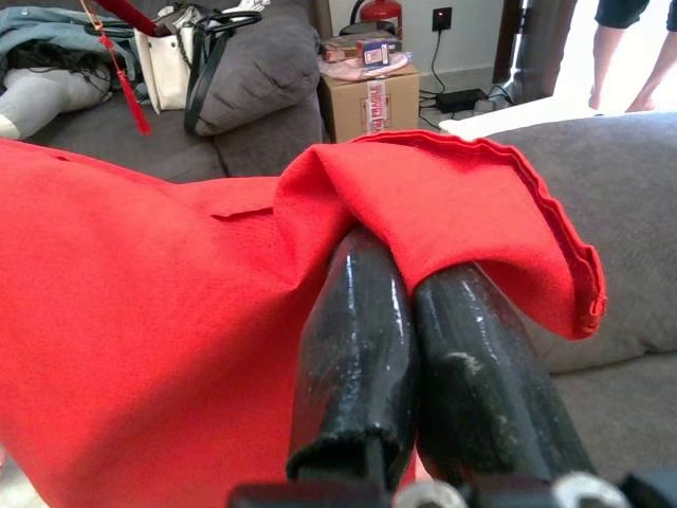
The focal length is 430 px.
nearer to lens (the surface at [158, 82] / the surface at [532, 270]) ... surface at [532, 270]
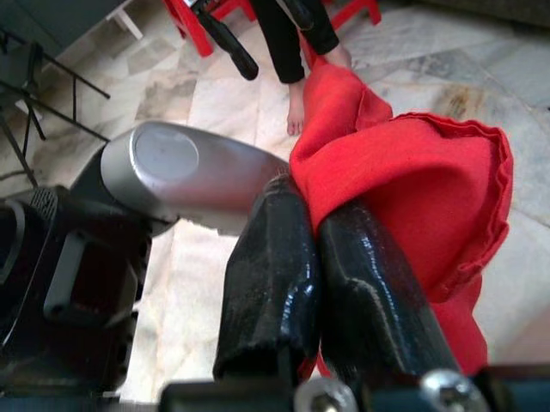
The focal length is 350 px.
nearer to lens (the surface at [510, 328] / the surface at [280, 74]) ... surface at [510, 328]
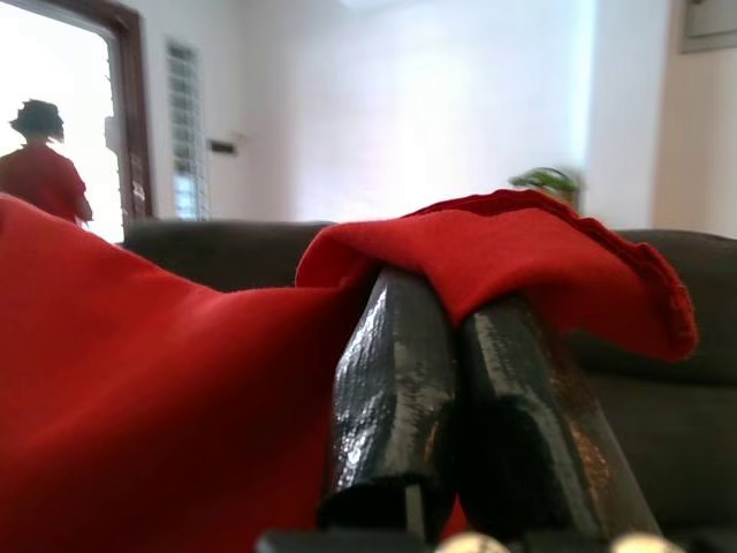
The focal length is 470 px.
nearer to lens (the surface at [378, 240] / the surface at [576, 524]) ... surface at [576, 524]
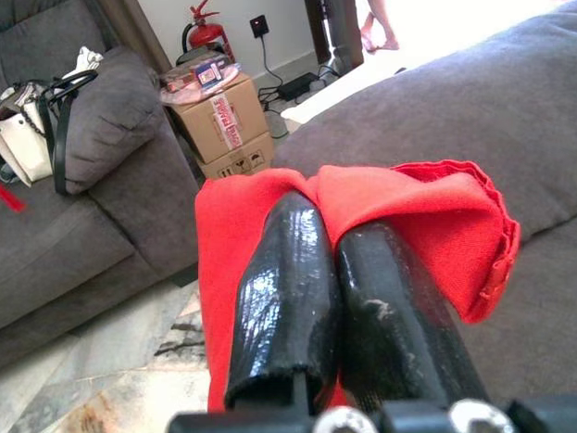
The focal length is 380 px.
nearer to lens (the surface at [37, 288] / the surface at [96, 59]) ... surface at [37, 288]
